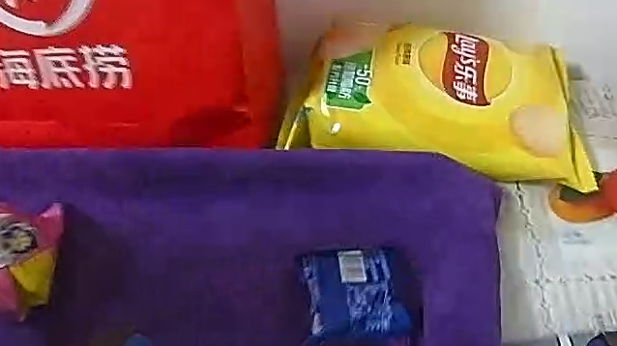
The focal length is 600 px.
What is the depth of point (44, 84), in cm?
30.3
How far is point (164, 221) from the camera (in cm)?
32.6
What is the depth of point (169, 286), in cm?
29.9
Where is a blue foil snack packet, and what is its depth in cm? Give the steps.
Position in the image: (352, 292)
Edges: (309, 302), (395, 288)
Size in the image = sqrt((395 - 309)^2 + (302 - 288)^2) = 87 px
Physical size: about 4.2 cm
Distance = focal length * physical size / size in the image = 600 * 4.2 / 87 = 29.0 cm
